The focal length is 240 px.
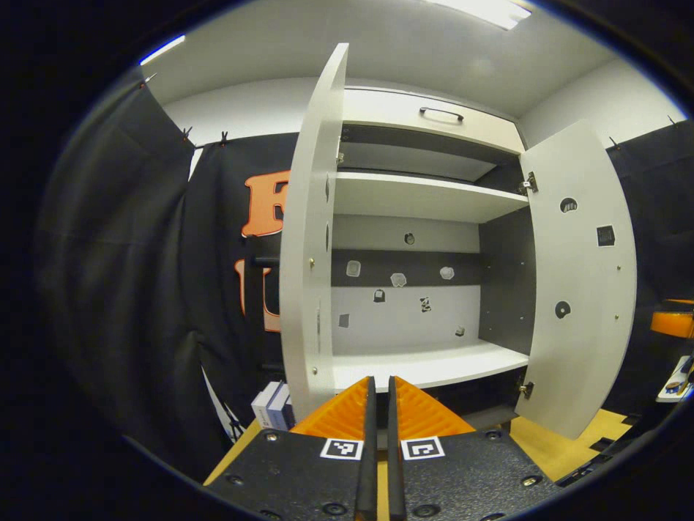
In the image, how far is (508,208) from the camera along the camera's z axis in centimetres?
50.1

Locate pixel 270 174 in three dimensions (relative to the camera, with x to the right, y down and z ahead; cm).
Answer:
(-33.1, -40.4, 88.5)

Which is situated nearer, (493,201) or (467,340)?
(493,201)

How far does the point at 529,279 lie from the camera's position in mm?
452

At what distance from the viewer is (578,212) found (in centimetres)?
27.2

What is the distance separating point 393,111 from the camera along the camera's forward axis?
1.435 ft

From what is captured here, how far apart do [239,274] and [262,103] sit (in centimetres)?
139.1

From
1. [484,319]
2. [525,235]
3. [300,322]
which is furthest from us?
[484,319]

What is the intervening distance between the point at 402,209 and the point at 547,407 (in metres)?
0.706

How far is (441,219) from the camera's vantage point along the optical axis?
67.7cm

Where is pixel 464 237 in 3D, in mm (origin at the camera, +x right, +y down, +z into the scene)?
(394, -89, 715)

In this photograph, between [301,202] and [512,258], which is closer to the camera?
[301,202]

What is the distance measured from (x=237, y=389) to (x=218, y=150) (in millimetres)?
1268

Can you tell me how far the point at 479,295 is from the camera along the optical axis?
0.720m

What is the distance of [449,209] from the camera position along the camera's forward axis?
56.9cm

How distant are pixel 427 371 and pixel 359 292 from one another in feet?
1.126

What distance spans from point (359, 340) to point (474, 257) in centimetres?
50.5

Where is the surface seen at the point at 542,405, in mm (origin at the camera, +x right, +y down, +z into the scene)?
(441, 398, 297)

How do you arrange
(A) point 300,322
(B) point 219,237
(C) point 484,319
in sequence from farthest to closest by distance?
(B) point 219,237
(C) point 484,319
(A) point 300,322

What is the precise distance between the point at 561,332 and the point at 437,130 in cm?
58.4

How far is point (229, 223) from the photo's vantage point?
2.850ft

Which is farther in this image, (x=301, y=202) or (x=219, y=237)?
(x=219, y=237)

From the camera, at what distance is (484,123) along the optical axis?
44.3 cm
